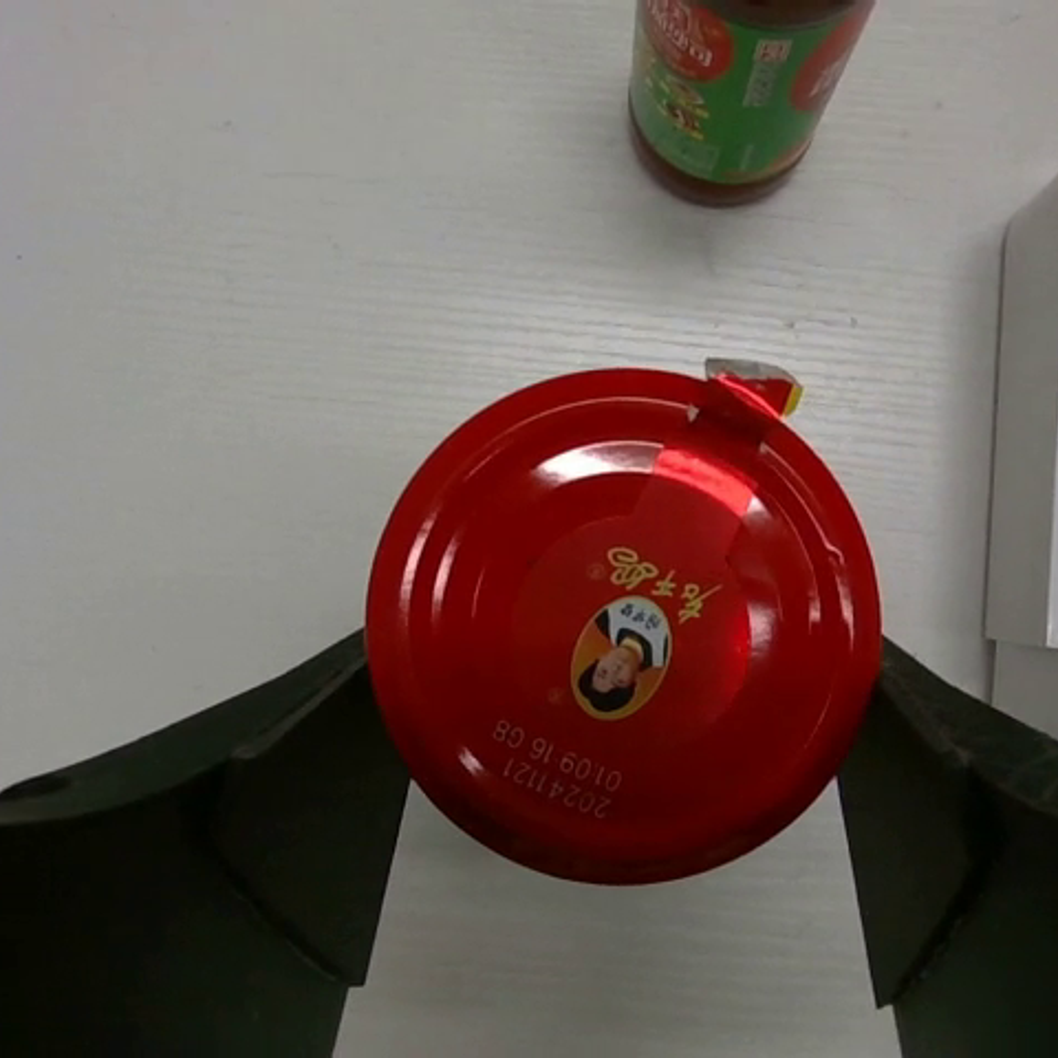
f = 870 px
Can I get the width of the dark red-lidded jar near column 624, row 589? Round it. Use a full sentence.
The real-world width of the dark red-lidded jar near column 624, row 589 is close to 0.06 m.
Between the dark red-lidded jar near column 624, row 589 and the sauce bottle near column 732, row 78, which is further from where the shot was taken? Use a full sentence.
Of the sauce bottle near column 732, row 78 and the dark red-lidded jar near column 624, row 589, the one farther from the camera is the sauce bottle.
